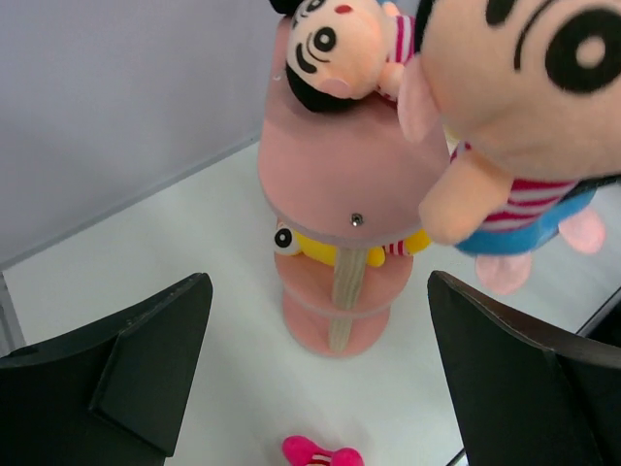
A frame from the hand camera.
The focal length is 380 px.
Prompt: Which direction should the pink toy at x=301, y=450 be pushed, toward the camera or away from the camera, so it ends up the same distance from the lens as the doll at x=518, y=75?
Response: toward the camera

Prompt: If the doll switched sides relative to the gripper, would it end up on the camera's left?
Response: yes

Prompt: Which half of the photo would a careless crop have to discard to lose the doll, left or right?
Response: right

Prompt: If the photo were a map with north at the top, would the pink toy be south of the doll?
Response: yes

Prompt: If a portrait-mode effect kept the foreground crisp and blurred the background, which of the pink toy or the doll would end up sharper?
Response: the doll

